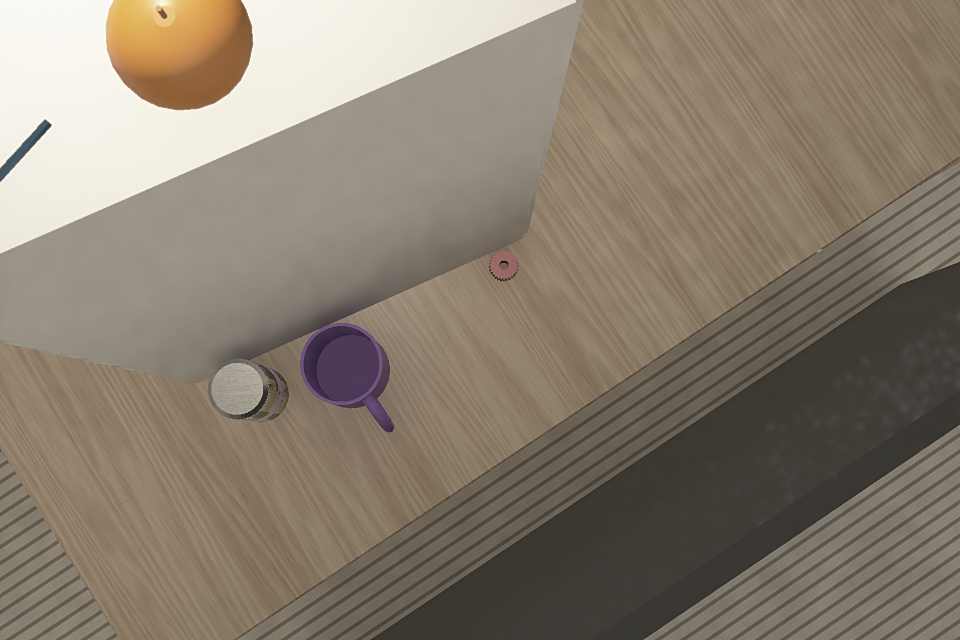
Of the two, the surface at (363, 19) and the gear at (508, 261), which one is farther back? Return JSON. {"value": "gear at (508, 261)"}
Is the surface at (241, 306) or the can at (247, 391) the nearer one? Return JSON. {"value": "surface at (241, 306)"}
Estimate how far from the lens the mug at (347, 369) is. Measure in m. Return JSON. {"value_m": 1.28}
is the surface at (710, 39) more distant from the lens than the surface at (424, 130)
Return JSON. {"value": true}
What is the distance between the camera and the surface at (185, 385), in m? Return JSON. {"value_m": 1.28}
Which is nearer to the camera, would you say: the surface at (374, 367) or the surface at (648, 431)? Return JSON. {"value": "surface at (374, 367)"}
